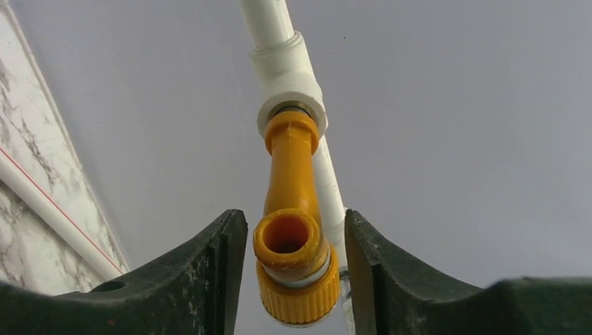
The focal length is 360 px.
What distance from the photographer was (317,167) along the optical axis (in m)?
0.247

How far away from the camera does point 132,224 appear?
65.4 centimetres

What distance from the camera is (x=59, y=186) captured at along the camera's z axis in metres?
0.554

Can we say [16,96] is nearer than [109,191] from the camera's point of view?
Yes

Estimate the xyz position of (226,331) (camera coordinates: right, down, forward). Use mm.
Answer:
(-22, 52, 114)

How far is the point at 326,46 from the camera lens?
1.917 feet

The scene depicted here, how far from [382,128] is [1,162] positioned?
546 mm

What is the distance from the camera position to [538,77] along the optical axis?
23.11 inches

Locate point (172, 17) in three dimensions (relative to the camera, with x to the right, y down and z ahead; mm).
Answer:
(-196, -238, 575)

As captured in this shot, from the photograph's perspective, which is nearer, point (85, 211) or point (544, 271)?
point (85, 211)

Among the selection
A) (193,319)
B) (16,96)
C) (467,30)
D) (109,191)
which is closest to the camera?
(193,319)

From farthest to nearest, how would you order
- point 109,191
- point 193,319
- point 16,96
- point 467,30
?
point 109,191 > point 467,30 > point 16,96 > point 193,319

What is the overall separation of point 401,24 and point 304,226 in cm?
54.6

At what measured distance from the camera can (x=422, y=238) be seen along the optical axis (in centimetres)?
66.1

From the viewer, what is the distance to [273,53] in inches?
7.72

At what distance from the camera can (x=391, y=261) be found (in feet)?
0.291

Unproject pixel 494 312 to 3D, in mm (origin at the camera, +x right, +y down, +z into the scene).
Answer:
(20, 15, 35)

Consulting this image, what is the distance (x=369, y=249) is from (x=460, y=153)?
0.592m

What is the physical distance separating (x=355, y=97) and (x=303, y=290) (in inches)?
19.66

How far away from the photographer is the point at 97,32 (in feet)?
1.908

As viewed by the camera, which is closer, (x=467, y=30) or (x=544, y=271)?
(x=467, y=30)

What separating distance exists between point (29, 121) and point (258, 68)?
1.632 ft

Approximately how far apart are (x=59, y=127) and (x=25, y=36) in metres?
0.151
